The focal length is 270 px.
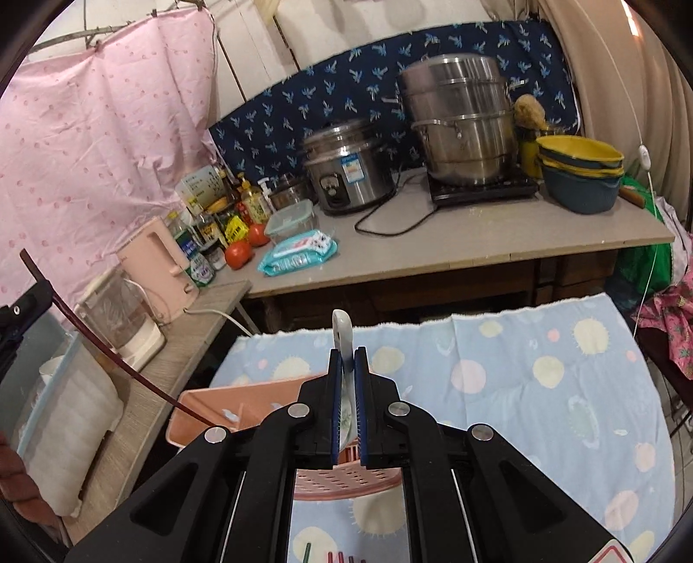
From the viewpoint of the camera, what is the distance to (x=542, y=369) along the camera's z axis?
25.6cm

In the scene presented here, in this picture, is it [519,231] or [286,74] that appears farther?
[286,74]

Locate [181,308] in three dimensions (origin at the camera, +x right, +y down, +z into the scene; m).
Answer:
(-0.431, 0.043, 0.598)

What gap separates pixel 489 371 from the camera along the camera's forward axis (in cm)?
28.8

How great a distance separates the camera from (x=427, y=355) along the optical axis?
34.2 cm

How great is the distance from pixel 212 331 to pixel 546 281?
79.4 cm

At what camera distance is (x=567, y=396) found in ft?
0.706

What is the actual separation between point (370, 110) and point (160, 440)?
1088mm

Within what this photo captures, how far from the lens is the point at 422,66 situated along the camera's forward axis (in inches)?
16.37

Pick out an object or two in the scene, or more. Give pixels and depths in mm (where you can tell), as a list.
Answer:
- chopstick (129, 370): 164 mm
- rice cooker (347, 173): 685 mm
- counter (477, 243): 466 mm
- white ceramic spoon (342, 336)
- light blue patterned cloth (520, 390): 251 mm

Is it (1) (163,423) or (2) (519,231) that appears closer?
(1) (163,423)

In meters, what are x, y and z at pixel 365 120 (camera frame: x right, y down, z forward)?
(0.050, -0.494, 0.663)

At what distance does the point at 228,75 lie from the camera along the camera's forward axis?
2.703 ft

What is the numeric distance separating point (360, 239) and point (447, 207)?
0.767 feet

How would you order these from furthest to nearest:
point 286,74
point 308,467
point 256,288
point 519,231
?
point 286,74 → point 256,288 → point 519,231 → point 308,467

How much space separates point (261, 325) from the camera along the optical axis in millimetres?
700

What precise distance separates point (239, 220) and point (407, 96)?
2.237 feet

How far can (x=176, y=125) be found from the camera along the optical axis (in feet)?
2.415
